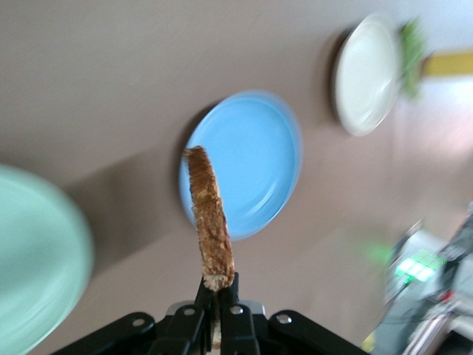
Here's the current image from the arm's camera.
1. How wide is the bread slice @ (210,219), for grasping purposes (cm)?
1.5 cm
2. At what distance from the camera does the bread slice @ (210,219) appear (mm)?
142 mm
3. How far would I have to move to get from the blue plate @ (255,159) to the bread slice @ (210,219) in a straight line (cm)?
28.9 cm
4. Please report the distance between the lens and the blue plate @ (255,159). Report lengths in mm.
424 mm
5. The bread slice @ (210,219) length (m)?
0.082 m
